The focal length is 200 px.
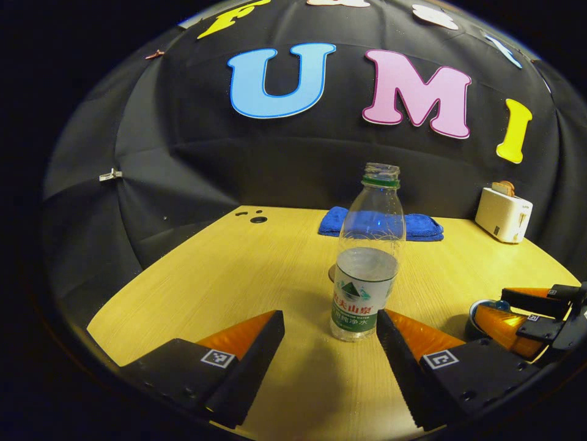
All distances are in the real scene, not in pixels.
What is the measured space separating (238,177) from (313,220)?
28.4cm

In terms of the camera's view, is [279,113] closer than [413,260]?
No

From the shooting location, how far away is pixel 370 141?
441 mm

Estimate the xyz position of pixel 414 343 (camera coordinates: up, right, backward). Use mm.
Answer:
(-86, 69, -77)

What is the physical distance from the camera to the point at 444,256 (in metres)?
0.311

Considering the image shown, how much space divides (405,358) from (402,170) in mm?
523

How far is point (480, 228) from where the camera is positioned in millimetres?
412

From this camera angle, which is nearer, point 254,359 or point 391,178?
point 254,359

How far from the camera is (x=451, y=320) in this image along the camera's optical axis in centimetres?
16.4

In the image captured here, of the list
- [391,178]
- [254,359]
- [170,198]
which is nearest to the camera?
[254,359]

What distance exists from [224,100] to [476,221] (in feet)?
3.123

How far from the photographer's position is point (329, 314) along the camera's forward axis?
8.99 inches

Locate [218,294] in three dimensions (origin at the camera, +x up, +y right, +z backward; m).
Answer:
(-0.132, -0.125, -0.274)

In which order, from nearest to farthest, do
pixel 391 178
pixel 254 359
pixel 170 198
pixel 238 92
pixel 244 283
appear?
pixel 254 359 → pixel 391 178 → pixel 244 283 → pixel 238 92 → pixel 170 198

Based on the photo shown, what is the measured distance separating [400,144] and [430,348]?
0.521 m

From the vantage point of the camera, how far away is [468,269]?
25.3 cm

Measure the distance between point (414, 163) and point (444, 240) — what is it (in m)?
0.253

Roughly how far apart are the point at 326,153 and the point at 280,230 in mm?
262

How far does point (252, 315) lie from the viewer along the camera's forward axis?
0.763 ft

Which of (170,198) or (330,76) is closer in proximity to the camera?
(330,76)

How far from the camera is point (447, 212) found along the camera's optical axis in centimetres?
48.6

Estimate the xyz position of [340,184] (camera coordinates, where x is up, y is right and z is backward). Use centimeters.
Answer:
(11.6, 13.2, -52.6)

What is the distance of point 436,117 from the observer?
1.148ft
